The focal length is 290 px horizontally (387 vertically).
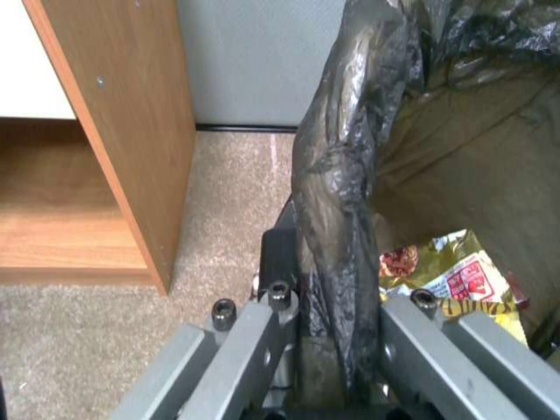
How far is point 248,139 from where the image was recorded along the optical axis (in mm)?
707

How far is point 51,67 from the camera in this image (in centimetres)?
25.9

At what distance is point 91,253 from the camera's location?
47.0 centimetres

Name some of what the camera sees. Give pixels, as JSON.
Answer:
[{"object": "crinkled liner", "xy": [338, 174]}, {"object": "wrapper", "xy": [466, 280]}]

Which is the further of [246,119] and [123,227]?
[246,119]

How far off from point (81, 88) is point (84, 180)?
1.049ft

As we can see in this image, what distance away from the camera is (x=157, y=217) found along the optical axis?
1.533ft

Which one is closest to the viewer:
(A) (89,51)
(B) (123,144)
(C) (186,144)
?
(A) (89,51)

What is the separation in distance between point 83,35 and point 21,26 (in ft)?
0.149

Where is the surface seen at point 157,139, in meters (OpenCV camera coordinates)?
(-0.199, -0.086, 0.463)

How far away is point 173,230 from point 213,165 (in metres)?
0.165

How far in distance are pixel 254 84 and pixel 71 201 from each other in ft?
1.288

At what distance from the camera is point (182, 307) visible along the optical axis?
0.507m

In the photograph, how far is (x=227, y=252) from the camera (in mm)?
560

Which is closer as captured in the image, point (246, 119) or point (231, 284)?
point (231, 284)

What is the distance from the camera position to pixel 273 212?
609 millimetres

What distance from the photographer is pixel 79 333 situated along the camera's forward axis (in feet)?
1.556

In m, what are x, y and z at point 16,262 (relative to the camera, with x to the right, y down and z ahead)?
(-0.422, 0.063, 0.451)
